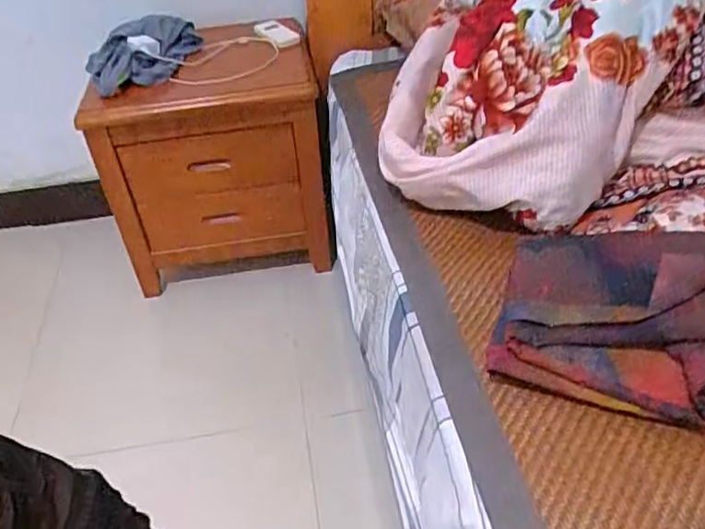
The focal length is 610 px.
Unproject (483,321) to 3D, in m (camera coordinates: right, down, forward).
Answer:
(0.149, 0.065, 0.713)

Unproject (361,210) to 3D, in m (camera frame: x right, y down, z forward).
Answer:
(0.013, -0.081, 0.927)

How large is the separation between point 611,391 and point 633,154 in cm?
35.0

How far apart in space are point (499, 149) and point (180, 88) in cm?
78.1

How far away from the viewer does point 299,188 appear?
139.3cm

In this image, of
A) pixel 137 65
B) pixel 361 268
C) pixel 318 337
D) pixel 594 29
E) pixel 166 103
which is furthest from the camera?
pixel 318 337

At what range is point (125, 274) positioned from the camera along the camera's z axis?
1.601 metres

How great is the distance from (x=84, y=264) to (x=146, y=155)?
0.521 meters

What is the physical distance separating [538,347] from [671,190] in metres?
0.311

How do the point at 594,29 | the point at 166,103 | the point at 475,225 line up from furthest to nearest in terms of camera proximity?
the point at 166,103
the point at 475,225
the point at 594,29

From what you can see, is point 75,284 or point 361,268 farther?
point 75,284

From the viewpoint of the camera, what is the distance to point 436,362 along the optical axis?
2.351ft

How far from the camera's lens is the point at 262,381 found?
1504 mm

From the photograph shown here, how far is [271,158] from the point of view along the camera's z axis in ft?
4.395

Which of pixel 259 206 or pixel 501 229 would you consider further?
pixel 259 206

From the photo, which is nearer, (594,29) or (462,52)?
(594,29)

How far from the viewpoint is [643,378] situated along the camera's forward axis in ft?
1.939

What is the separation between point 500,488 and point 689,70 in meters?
0.560

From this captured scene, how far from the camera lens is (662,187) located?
789mm

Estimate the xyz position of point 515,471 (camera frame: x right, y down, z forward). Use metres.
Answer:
(0.152, 0.194, 0.584)

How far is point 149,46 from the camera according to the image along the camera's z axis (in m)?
1.514

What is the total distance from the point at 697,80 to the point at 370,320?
21.09 inches

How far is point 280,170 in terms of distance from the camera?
1371 millimetres
